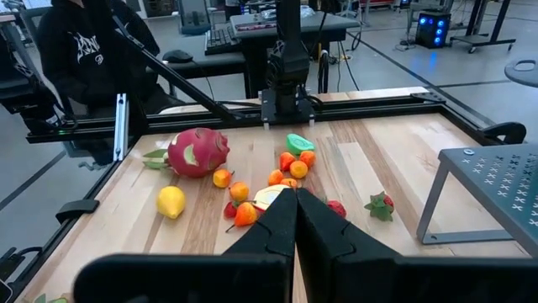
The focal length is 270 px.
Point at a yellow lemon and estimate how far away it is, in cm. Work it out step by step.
Location: (171, 200)
Opposite edges: (171, 186), (171, 218)
Span in pixels = 218 − 186 = 32 px
Actual span ≈ 4.8 cm
Depth = focal length × actual span / span in pixels = 270 × 4.8 / 32 = 40.5 cm
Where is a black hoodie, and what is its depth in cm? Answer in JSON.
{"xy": [76, 71], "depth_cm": 108.8}
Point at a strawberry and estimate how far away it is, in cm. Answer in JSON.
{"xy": [230, 209], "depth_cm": 41.0}
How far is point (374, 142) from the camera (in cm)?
56.5
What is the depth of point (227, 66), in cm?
101.1
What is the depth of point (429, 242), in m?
0.35
